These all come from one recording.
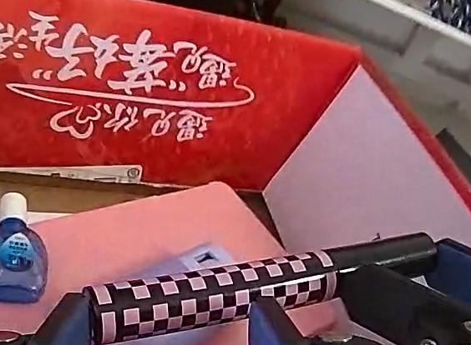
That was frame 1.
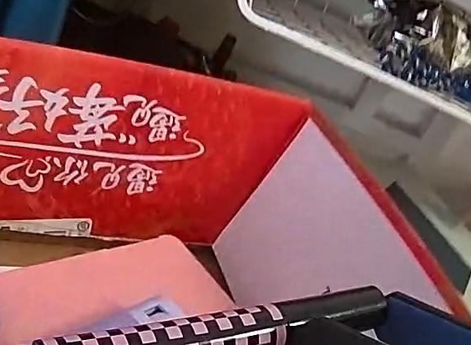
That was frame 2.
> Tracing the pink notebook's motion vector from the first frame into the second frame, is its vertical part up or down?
down
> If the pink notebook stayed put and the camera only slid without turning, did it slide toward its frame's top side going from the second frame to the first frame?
no
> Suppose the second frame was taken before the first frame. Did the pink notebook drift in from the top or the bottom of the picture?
the bottom
